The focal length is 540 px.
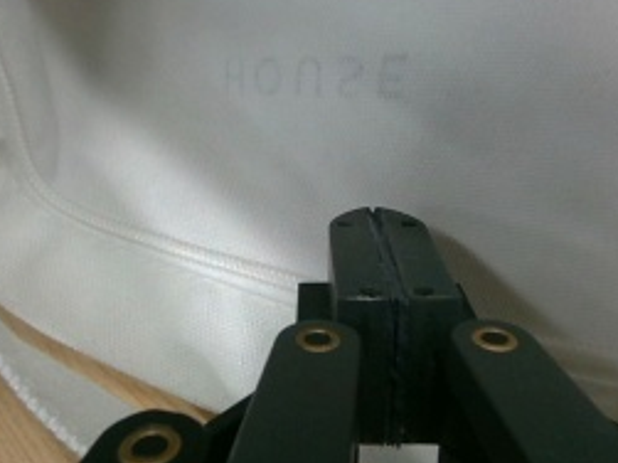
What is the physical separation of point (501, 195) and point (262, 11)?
0.07 metres

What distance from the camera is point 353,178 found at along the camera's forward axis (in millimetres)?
119

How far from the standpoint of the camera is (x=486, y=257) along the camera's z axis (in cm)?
10.6

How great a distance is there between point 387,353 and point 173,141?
10.1 cm

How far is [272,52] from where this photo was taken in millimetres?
122

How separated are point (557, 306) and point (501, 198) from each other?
23 millimetres

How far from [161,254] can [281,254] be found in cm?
3.8

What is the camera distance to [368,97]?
0.359 ft

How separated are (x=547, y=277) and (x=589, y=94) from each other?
1.33 inches

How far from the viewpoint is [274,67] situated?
123 mm

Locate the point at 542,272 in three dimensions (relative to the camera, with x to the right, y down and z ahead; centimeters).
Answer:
(4.4, 0.8, 9.9)

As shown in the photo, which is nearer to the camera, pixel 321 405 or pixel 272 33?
pixel 321 405

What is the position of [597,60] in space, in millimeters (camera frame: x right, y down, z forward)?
(47, -28, 85)

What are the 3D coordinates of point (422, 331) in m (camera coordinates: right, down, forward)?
(0.016, 0.014, 0.076)

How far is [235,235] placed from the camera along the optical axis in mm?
146

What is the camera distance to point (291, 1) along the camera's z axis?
0.385 feet

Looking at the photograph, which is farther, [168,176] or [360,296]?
[168,176]

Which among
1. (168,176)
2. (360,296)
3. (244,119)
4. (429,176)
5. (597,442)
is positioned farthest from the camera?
(168,176)

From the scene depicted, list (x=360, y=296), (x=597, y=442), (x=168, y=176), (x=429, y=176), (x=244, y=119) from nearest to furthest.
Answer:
(x=597, y=442) < (x=360, y=296) < (x=429, y=176) < (x=244, y=119) < (x=168, y=176)

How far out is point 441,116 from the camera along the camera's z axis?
0.327 ft

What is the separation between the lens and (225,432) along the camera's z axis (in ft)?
0.21

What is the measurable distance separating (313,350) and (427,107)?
0.06 meters

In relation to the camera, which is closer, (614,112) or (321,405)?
(321,405)
